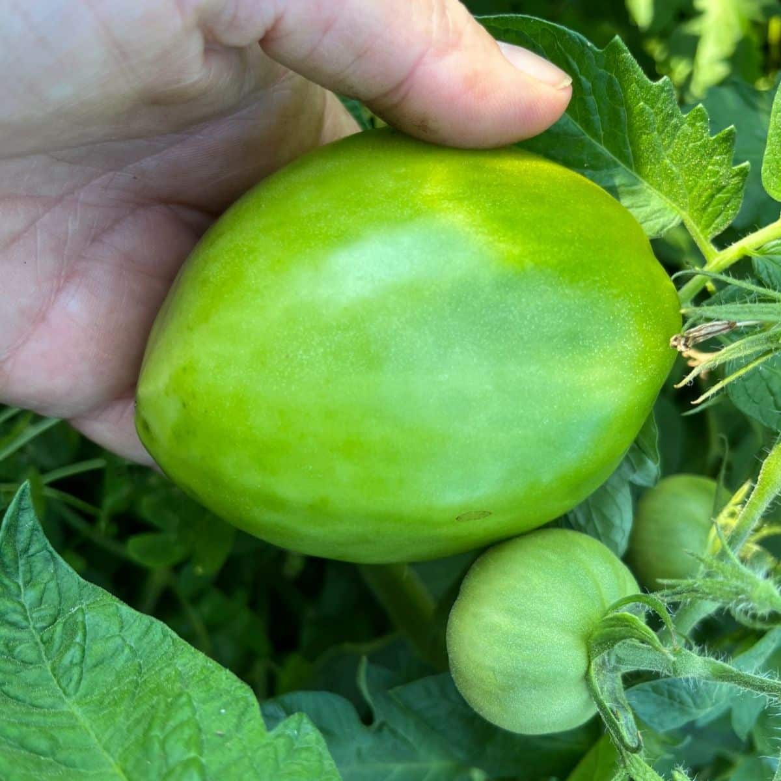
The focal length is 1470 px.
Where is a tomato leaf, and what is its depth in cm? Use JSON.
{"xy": [632, 133], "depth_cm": 27.7}
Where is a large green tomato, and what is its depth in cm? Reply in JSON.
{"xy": [406, 349], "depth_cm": 24.3}
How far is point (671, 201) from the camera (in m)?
0.281
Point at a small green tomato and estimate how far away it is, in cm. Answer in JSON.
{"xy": [532, 629], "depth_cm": 26.0}
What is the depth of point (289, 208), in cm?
25.5
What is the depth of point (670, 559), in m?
0.305
